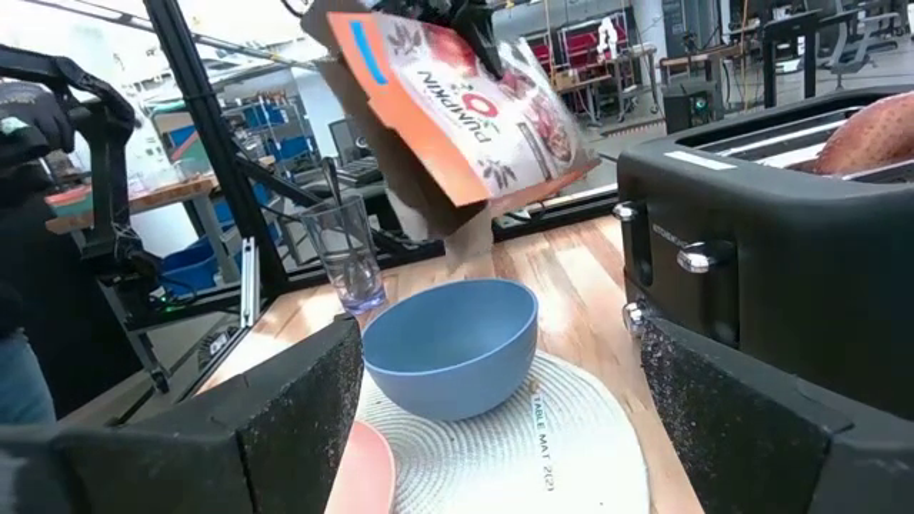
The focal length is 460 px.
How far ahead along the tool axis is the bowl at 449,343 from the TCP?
Around 286 mm forward.

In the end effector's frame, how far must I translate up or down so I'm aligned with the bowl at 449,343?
It's 173 mm down.

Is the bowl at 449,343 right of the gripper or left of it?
Left, I think.

